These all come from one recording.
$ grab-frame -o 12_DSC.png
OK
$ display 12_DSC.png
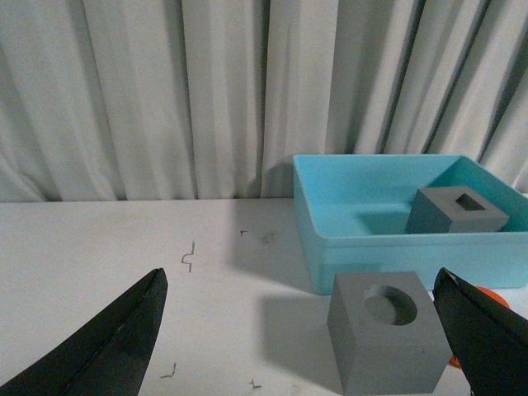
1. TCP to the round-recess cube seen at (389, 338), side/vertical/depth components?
Travel 9.9 centimeters right, 17.2 centimeters down and 10.7 centimeters forward.
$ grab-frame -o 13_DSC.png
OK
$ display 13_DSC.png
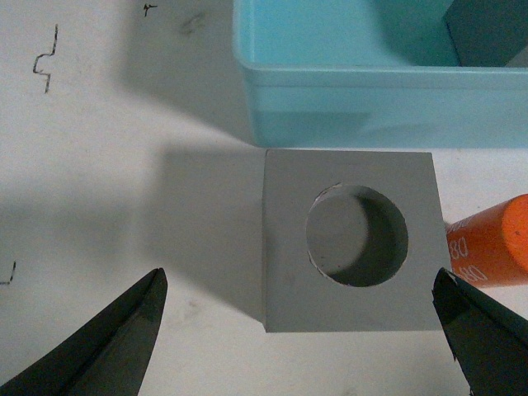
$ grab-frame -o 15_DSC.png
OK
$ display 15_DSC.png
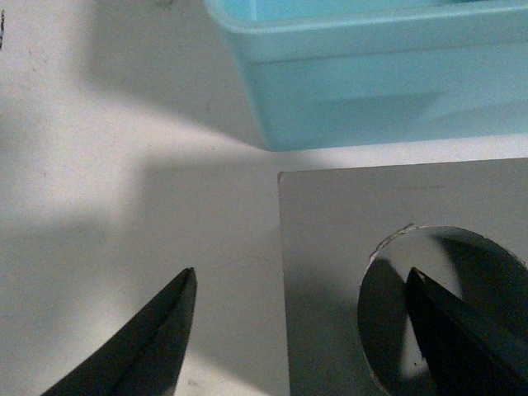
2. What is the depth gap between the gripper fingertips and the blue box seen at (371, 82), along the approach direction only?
4.5 centimeters or so.
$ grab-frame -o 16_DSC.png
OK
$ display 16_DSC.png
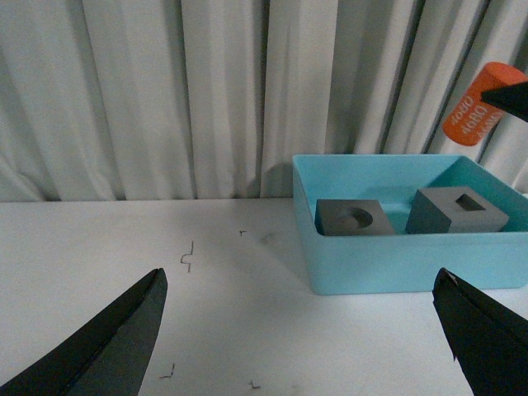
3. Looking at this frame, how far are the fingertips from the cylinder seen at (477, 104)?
The fingertips are 27.9 centimeters from the cylinder seen at (477, 104).
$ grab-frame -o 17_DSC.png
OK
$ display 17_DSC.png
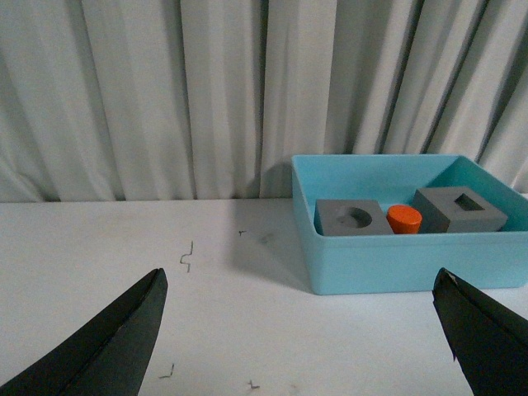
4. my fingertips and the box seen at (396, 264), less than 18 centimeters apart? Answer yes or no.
no
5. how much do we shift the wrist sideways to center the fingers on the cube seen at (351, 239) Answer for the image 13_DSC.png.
My estimate is 3.6 centimeters right.
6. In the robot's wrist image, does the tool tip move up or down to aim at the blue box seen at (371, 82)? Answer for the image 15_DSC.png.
I'd say up.
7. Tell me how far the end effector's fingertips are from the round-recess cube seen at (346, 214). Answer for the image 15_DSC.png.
That's about 2.5 centimeters.
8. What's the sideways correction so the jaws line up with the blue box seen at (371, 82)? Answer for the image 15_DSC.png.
Maybe 3.0 centimeters right.
